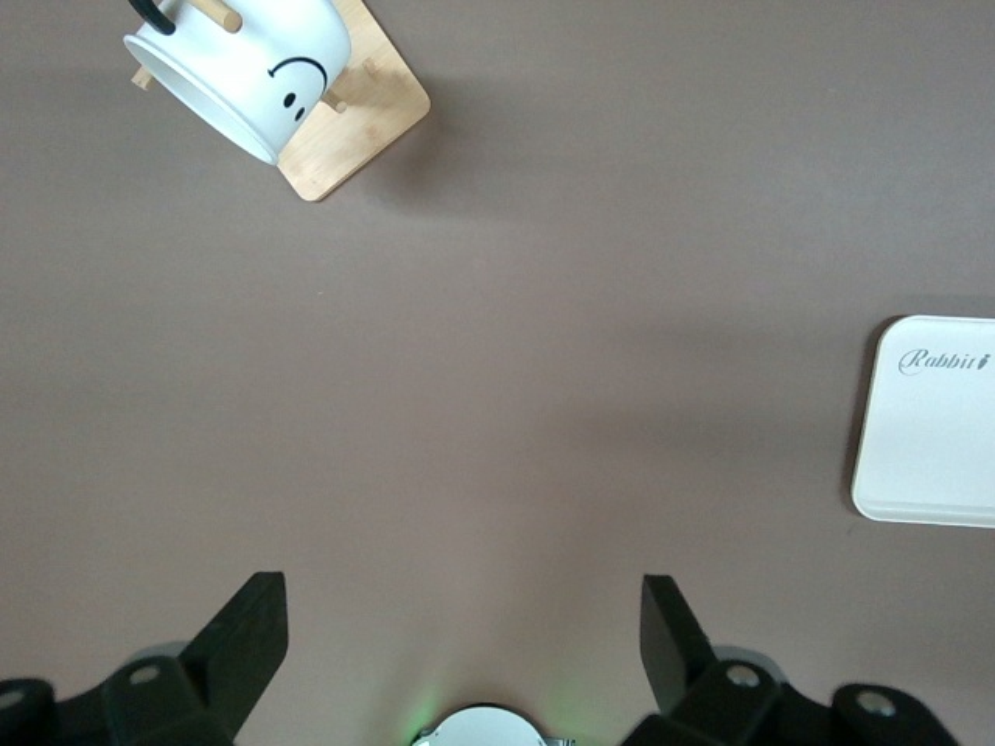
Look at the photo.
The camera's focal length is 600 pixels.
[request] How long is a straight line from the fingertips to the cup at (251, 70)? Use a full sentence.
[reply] Distance from the claw tips to the cup at (251, 70) is estimated at 298 millimetres.
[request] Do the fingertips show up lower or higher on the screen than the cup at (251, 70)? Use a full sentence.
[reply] The fingertips are lower in the 2D image.
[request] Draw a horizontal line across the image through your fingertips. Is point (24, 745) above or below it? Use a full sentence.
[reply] In the image, point (24, 745) is below the fingertips.
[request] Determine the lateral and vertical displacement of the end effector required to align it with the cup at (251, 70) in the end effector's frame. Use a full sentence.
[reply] In gripper coordinates, pointing the fingers straight at the cup at (251, 70) calls for a shift of 123 millimetres left and 211 millimetres up.
